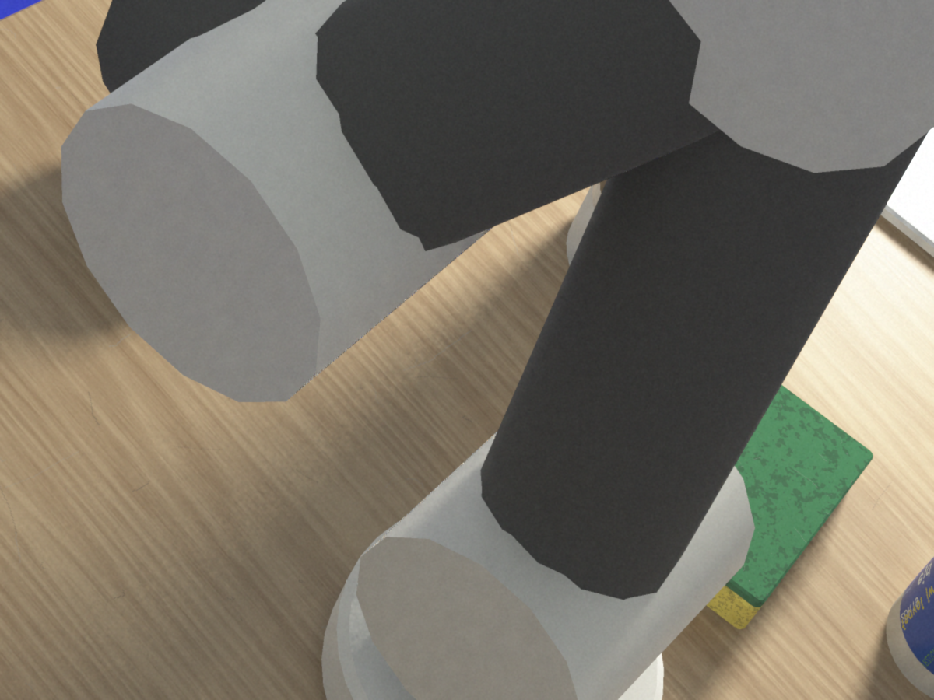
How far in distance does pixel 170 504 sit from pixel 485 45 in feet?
1.294

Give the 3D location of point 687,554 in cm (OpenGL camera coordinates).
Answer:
(8.1, -7.6, -92.2)

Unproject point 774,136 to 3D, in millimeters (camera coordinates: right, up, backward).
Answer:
(83, 57, -670)

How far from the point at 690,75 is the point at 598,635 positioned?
275 mm

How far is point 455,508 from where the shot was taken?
901 mm

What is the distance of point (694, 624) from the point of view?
1074 mm

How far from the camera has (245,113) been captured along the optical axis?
711 mm

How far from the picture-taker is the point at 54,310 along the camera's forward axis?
1075mm

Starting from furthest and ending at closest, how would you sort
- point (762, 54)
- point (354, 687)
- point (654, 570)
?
1. point (354, 687)
2. point (654, 570)
3. point (762, 54)

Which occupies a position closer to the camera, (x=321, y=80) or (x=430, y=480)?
(x=321, y=80)

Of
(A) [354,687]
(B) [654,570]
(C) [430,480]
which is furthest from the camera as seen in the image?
(C) [430,480]

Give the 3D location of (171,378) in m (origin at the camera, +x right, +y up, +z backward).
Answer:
(-0.127, -0.012, -1.072)

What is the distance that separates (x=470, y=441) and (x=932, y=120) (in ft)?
1.599

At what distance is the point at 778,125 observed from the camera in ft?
2.189

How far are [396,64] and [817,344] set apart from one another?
51.1 cm

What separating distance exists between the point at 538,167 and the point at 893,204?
0.558m

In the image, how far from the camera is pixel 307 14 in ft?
2.443

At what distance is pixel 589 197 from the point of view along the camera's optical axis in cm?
114.5

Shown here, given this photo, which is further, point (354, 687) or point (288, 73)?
point (354, 687)

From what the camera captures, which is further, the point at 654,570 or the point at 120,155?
the point at 654,570

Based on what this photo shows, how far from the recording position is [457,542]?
0.886 m

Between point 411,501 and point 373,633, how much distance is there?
0.129m

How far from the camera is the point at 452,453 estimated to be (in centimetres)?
109.0
